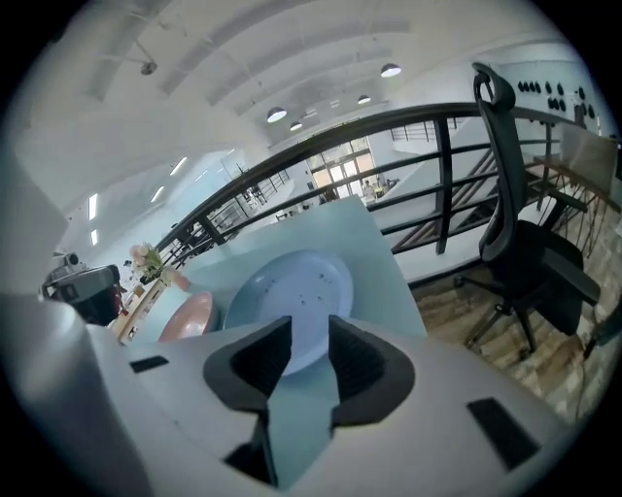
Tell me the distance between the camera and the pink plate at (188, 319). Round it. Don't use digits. thirteen inches
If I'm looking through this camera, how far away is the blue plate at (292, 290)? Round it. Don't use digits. eleven inches
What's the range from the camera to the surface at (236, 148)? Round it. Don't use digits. one hundred forty-eight inches
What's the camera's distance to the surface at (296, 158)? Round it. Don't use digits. twenty-three inches
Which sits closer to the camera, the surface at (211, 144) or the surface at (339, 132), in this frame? the surface at (339, 132)
